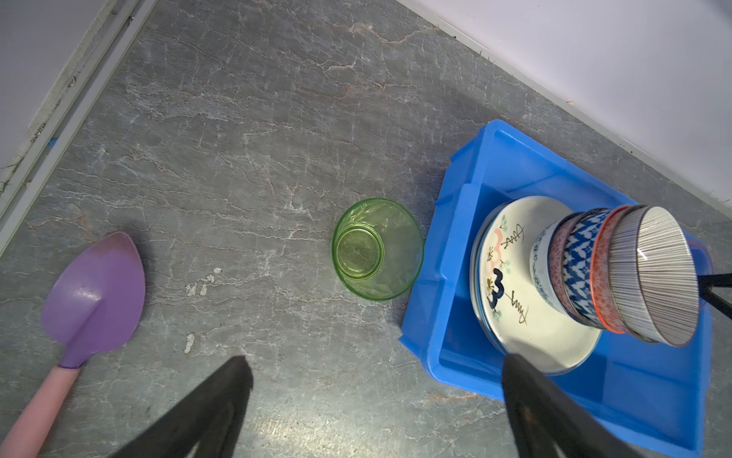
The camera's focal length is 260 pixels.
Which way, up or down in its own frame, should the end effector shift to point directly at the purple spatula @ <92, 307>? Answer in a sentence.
In the gripper frame, the vertical direction toward the purple spatula @ <92, 307> is down.
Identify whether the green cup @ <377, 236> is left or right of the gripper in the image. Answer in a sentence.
That's right.
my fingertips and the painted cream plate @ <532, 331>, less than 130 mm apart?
No
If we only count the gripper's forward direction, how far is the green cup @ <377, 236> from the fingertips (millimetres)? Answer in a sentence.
It's 215 mm.
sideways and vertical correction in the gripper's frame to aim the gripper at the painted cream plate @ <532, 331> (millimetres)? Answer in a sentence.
The gripper should go 203 mm to the right and 165 mm down.
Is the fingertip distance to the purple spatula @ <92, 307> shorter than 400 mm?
Yes
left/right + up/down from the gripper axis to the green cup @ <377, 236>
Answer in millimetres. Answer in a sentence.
To line the gripper up with the green cup @ <377, 236> in its own frame, it should move 12 mm to the right and 65 mm down.
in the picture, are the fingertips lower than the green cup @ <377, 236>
Yes.
